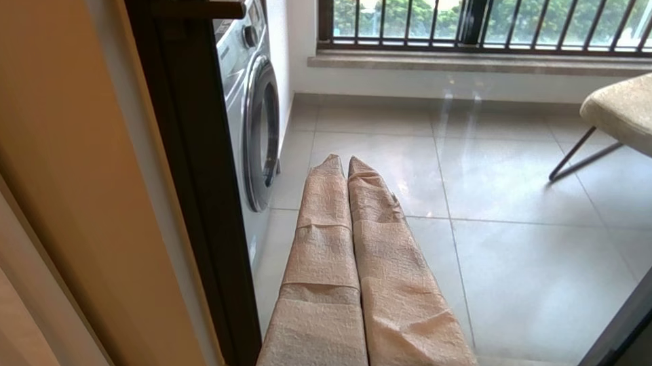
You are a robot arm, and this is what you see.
Could you estimate how far the spot at (110,114) is from the camera?
=> roughly 0.61 m
distance the spot at (357,94) and the spot at (648,22)
=> roughly 1.32 m
how far apart the spot at (526,109) and the spot at (382,105)
=> roughly 0.70 m
How far is the spot at (317,117) away from the spot at (110,114)?
=> roughly 1.61 m
